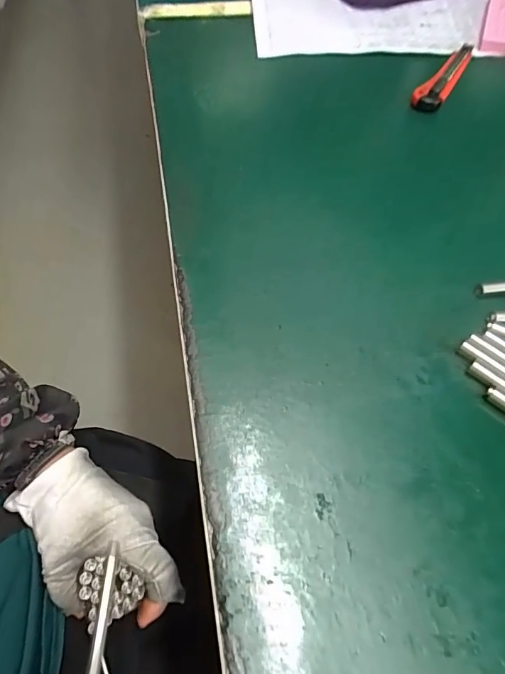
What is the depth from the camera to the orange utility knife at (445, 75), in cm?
39.0
